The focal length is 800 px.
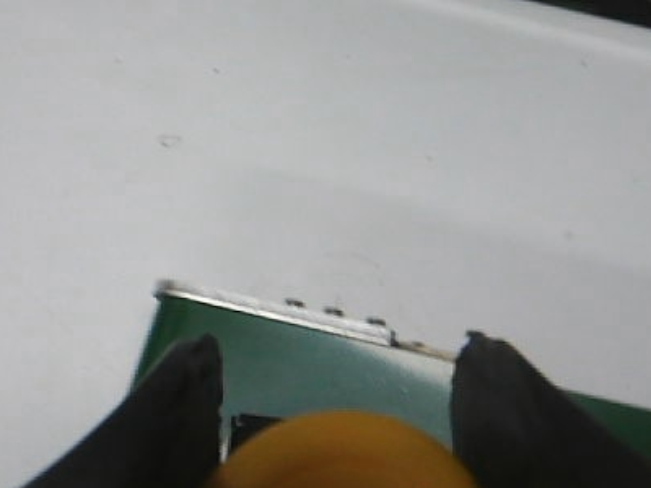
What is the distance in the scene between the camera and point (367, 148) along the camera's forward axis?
353 mm

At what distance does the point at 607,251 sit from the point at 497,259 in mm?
49

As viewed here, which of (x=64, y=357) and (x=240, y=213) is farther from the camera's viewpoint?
(x=240, y=213)

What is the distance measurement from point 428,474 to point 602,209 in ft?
0.904

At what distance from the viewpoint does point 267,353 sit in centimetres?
25.4

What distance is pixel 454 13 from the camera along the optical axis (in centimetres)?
37.8

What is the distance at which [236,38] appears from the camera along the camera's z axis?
0.366m

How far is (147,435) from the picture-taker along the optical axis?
93mm

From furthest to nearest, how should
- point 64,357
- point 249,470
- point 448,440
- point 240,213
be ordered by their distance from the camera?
point 240,213 > point 64,357 > point 448,440 > point 249,470

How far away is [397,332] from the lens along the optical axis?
328 millimetres

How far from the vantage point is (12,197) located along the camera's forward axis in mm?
333

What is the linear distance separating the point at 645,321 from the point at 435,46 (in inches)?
6.08

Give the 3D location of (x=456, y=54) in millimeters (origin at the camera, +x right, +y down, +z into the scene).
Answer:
(62, -89, 372)

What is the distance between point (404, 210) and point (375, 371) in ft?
0.352

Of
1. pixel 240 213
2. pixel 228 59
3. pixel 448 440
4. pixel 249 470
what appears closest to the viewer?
pixel 249 470

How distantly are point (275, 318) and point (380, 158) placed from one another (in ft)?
0.393

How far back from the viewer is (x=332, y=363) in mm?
255

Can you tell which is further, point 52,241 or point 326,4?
point 326,4

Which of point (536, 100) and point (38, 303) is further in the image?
point (536, 100)

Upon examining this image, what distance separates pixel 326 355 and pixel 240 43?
173 millimetres

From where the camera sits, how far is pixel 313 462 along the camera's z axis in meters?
0.103

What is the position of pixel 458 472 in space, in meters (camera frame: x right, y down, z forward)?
(0.017, 0.030, 0.105)

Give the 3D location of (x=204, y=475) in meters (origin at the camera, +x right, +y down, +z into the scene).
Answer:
(-0.017, 0.033, 0.116)
